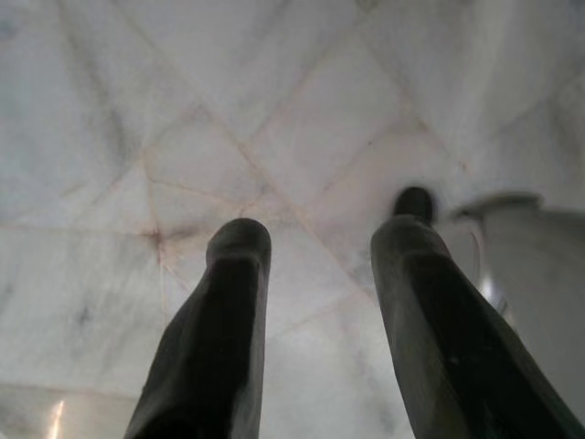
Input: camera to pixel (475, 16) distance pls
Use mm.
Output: Close to 550 mm.
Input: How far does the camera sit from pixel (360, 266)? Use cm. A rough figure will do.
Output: Estimated at 61 cm.
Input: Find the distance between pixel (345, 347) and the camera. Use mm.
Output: Looks like 630 mm.
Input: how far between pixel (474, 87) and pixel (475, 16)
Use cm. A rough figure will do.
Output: 10 cm or so.
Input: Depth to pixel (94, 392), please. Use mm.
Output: Looks like 696 mm.
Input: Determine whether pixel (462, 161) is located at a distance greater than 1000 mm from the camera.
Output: No
